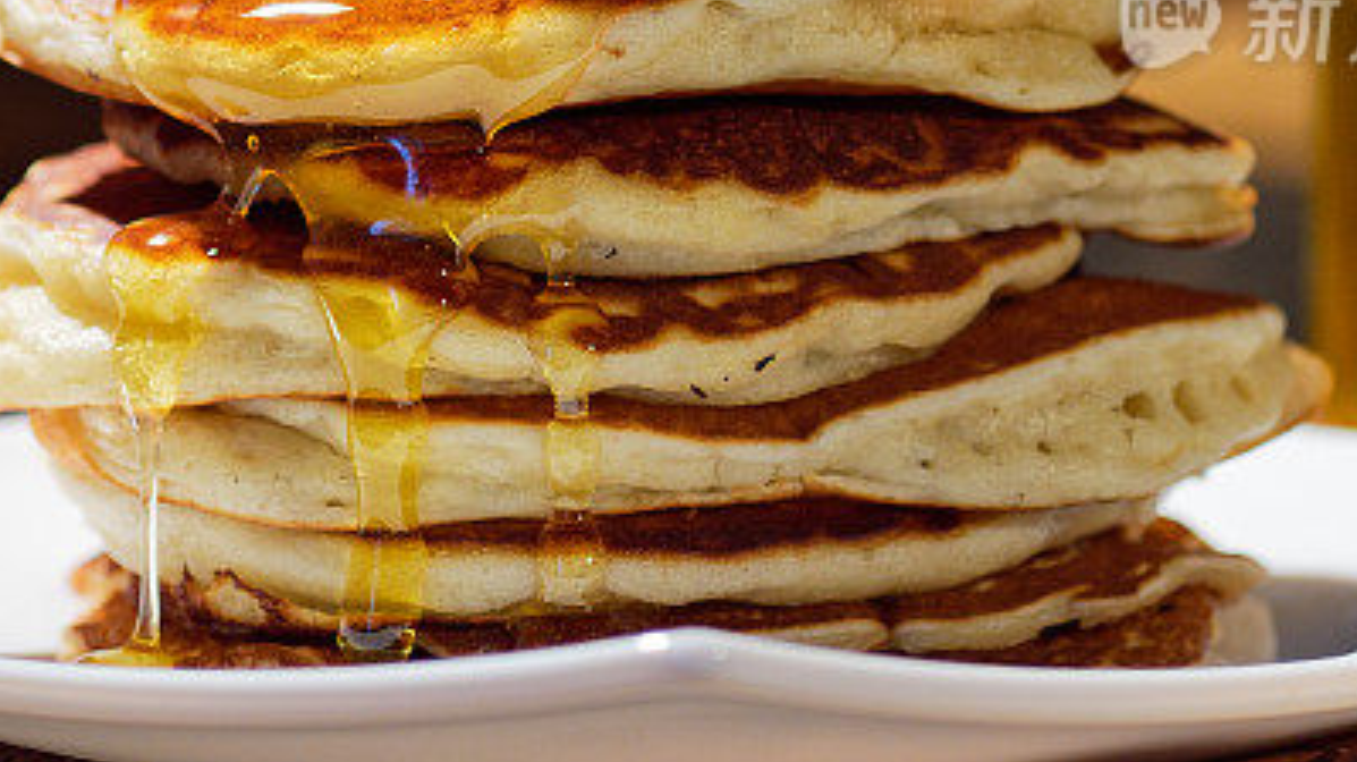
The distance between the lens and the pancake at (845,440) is 16.2 inches.
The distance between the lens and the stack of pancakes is 16.3 inches.
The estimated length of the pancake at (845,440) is 4.4 inches.
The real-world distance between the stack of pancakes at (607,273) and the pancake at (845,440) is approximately 1.0 inches.
